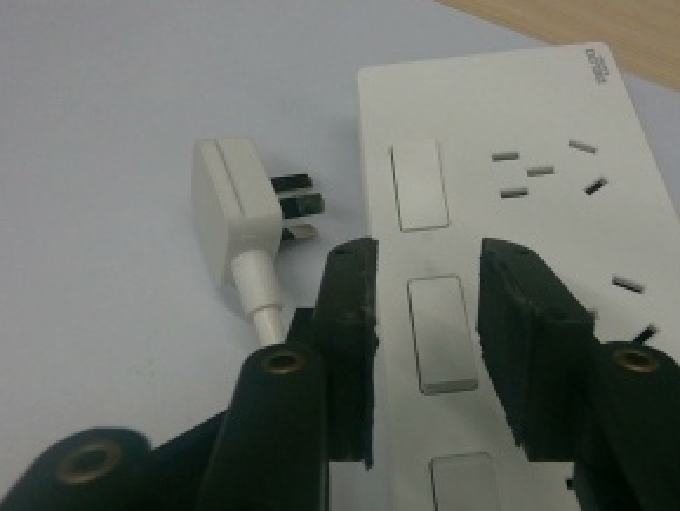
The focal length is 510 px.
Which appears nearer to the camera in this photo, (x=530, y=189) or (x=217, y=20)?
(x=530, y=189)

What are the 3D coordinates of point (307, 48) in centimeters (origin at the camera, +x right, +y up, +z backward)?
(-1.3, 8.5, -21.0)

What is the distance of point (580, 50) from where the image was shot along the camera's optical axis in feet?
0.522

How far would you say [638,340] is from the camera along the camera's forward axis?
0.391 feet

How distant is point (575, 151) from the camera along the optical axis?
14.4 cm

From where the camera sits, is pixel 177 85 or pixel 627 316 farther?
pixel 177 85

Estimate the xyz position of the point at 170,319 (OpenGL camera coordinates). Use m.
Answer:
(-0.052, -0.020, -0.164)

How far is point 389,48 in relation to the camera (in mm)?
205

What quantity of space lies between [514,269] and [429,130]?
0.265 feet

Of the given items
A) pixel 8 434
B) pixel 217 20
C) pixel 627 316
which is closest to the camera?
pixel 627 316

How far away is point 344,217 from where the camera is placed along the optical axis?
0.172 meters

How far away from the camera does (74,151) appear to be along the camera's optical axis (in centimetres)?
19.9

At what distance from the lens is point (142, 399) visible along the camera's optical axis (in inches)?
6.05

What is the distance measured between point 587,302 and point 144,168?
0.155 meters

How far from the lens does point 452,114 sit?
6.09 inches

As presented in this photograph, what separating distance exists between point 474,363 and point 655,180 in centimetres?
7.5

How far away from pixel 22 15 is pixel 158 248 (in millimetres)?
145

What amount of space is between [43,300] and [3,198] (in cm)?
4.7

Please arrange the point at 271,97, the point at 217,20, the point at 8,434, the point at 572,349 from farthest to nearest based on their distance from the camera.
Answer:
the point at 217,20
the point at 271,97
the point at 8,434
the point at 572,349

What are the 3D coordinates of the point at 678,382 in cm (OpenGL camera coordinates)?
(4.3, -1.6, -6.2)

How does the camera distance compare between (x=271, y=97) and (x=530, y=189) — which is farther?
(x=271, y=97)

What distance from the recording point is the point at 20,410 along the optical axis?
157mm

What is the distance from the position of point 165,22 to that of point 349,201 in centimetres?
12.4
